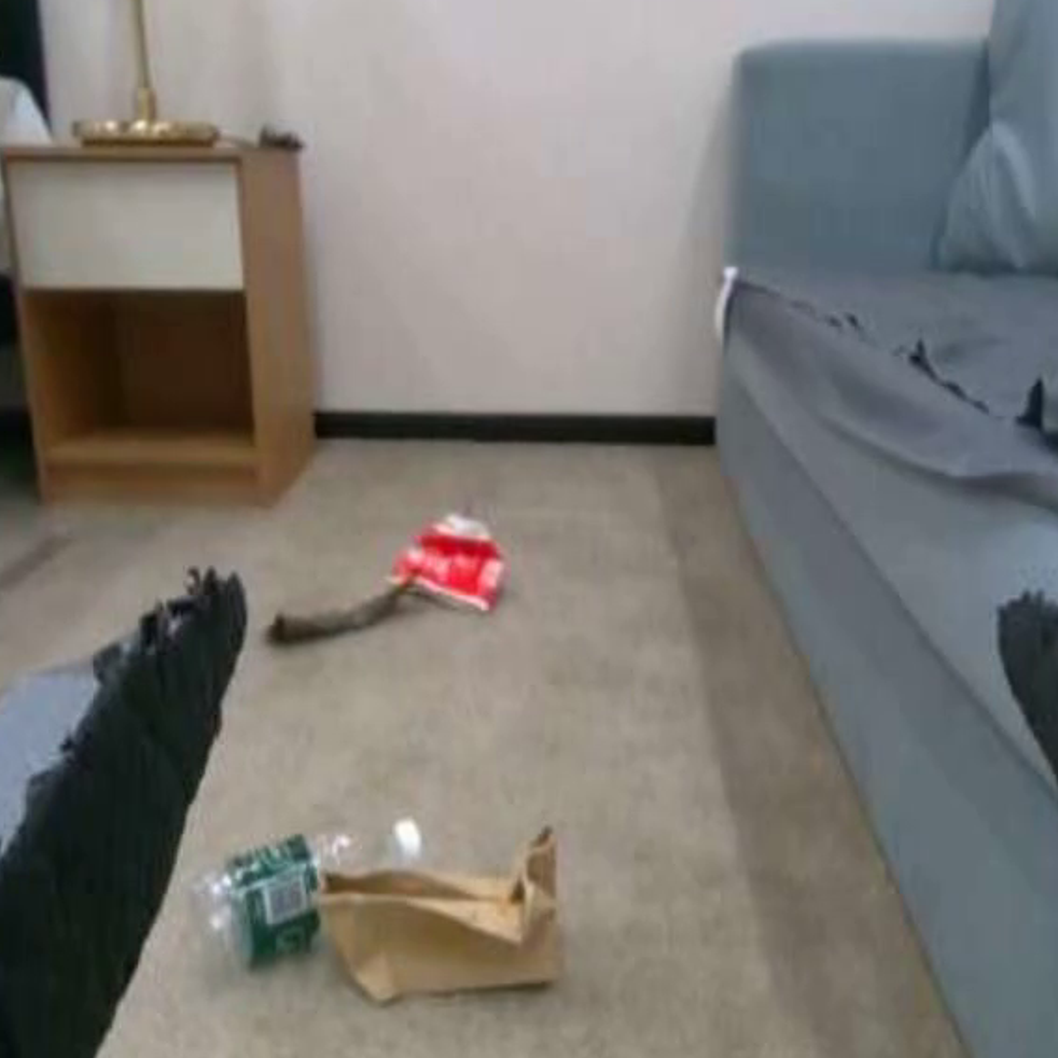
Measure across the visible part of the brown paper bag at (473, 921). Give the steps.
True size ≈ 16.1 cm
Endpoints: (337, 950), (554, 905)
Size in the image = √((554 − 337)² + (950 − 905)²) = 222 px
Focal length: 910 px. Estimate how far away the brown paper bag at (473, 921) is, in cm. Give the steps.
Depth = focal length × true size ÷ size in the image = 910 × 16.1 ÷ 222 = 66.0 cm
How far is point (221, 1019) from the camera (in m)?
0.644
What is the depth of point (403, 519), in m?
1.500
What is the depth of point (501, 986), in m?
0.672
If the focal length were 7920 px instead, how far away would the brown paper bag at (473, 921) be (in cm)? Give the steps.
Depth = focal length × true size ÷ size in the image = 7920 × 16.1 ÷ 222 = 574.4 cm
